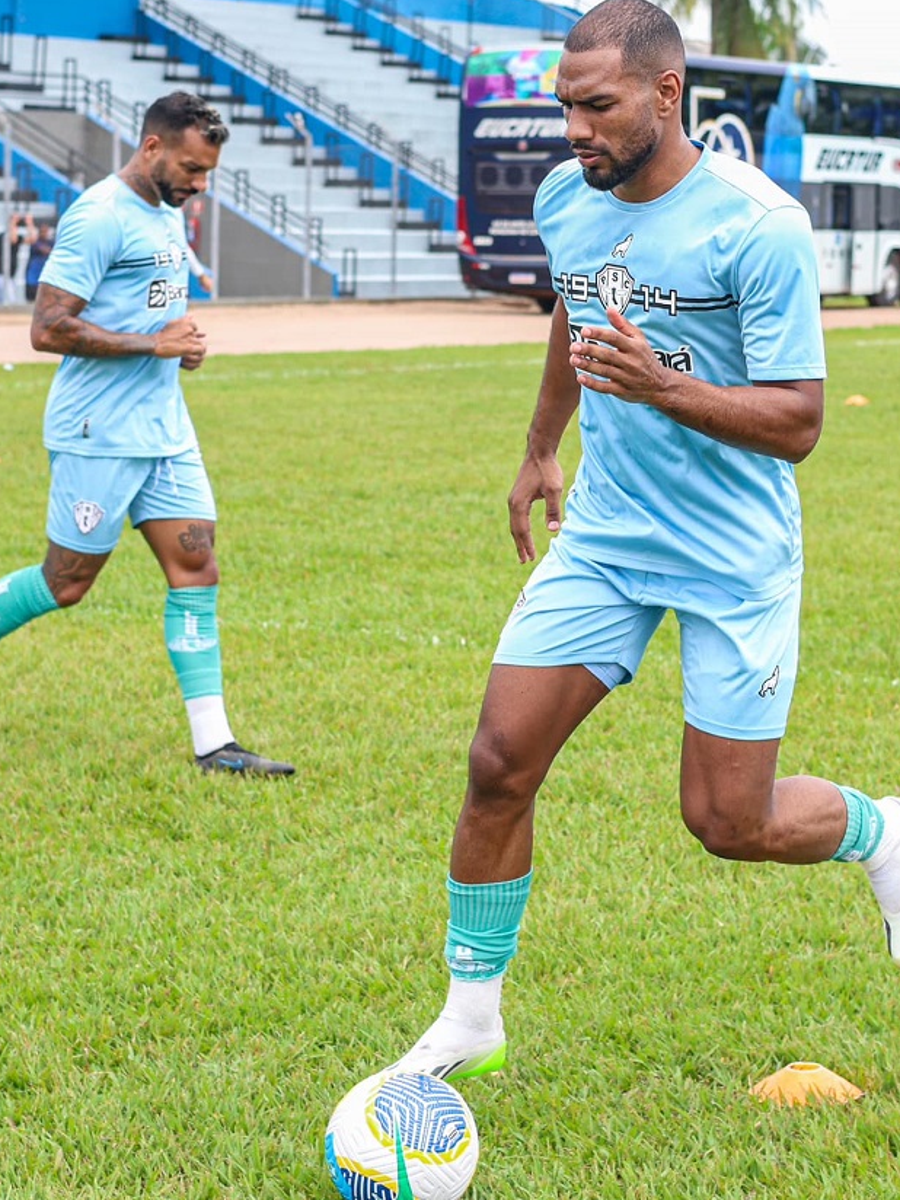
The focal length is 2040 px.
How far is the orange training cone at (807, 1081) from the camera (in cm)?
391.8
